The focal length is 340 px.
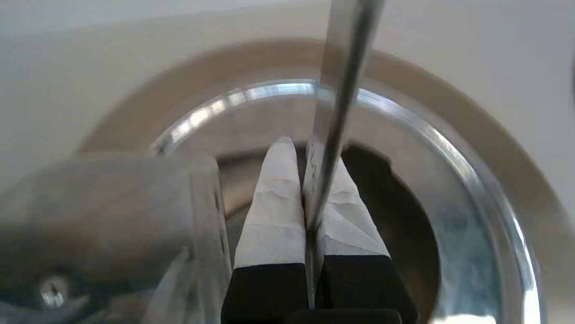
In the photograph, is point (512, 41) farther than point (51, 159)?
Yes

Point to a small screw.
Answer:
(54, 292)

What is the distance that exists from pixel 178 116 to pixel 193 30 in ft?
0.296

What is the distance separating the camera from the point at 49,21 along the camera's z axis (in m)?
0.259

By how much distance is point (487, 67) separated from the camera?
28.0 centimetres

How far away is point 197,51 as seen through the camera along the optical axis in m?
0.262

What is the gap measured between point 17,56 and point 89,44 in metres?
0.053

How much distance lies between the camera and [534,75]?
27.9 cm

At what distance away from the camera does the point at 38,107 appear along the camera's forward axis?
22.7 centimetres

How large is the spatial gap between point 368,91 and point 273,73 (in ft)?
0.240

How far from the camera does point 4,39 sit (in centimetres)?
25.1

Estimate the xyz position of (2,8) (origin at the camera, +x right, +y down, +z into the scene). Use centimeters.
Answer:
(-22.6, -12.2, 25.4)

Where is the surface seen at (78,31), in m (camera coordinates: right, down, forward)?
(-0.168, -0.105, 0.261)

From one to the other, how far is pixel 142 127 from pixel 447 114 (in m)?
0.218

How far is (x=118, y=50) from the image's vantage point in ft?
0.838

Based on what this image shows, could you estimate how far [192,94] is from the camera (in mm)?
235
